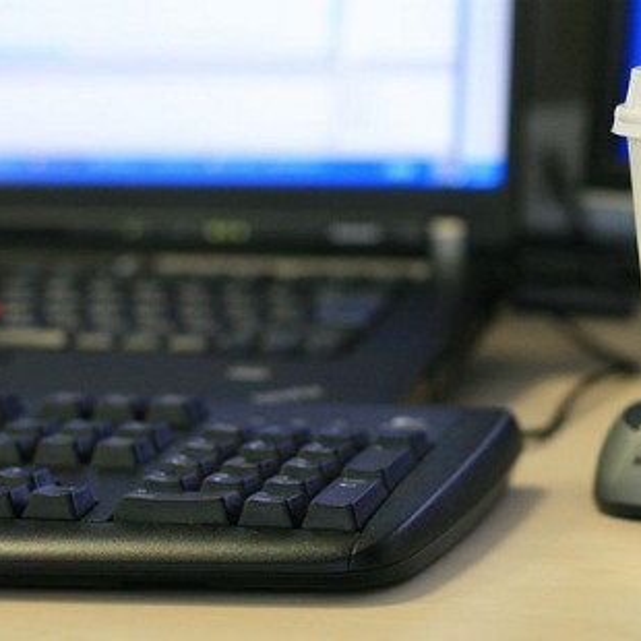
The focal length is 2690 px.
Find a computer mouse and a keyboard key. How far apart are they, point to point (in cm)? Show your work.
Computer mouse: pixel (631, 466), depth ≈ 91.1 cm
Keyboard key: pixel (178, 507), depth ≈ 83.1 cm
Gap in the image plane ≈ 14.5 cm
Depth gap = 91.1 − 83.1 = 8.0 cm
Distance = √(gap in the image plane² + depth gap²) = √(14.5² + 8.0²) = 16.6 cm
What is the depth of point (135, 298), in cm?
116.4
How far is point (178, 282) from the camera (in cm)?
119.4
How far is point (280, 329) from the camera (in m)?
1.106
